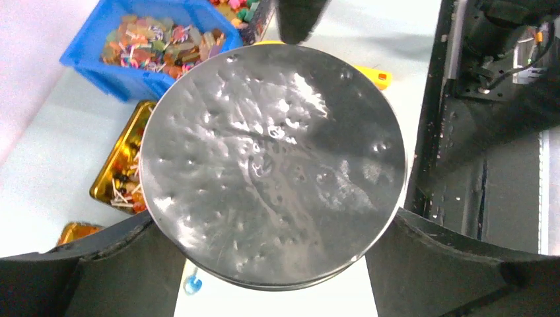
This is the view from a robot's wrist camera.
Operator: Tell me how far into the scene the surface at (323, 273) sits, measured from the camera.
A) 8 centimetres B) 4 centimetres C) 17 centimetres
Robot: A
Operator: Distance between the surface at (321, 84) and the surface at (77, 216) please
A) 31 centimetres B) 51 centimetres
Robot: B
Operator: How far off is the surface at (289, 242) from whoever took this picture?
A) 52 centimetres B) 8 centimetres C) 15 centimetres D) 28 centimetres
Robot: B
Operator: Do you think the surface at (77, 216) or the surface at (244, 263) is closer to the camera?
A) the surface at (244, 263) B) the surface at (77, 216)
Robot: A
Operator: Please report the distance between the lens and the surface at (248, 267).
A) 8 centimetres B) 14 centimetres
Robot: A
